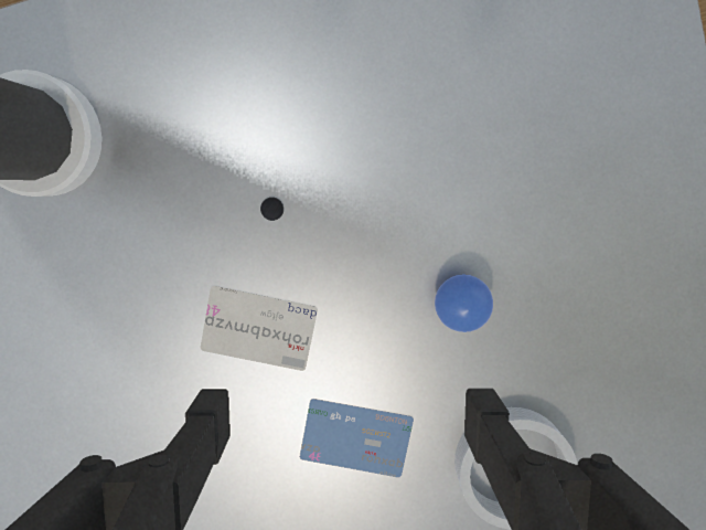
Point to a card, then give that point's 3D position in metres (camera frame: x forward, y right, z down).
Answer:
(258, 328), at (0.426, -0.075, 0.050)

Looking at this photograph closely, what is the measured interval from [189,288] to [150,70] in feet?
0.547

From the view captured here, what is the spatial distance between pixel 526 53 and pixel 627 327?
0.738 feet

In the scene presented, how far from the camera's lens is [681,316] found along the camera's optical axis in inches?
16.64

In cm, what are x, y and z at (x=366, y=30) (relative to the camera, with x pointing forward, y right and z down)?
(39.5, 1.0, -17.2)

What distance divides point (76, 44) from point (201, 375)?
268mm

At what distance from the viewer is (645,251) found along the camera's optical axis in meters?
0.416

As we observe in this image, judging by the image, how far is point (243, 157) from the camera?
40.8cm

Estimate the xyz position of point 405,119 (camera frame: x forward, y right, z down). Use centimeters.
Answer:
(40.3, 3.9, -10.9)

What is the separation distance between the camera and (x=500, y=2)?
1.283 feet

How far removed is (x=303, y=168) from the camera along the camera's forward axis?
16.11 inches

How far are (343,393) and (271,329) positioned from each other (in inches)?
3.06

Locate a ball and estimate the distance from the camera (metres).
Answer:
(463, 303), 0.380 metres

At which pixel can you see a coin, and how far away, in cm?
(271, 209), 41.2 cm

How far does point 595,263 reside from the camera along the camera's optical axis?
41.7 cm

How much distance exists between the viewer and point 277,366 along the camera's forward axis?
431 mm

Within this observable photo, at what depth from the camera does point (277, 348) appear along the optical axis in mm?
428

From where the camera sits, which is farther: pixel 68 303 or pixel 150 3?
pixel 68 303
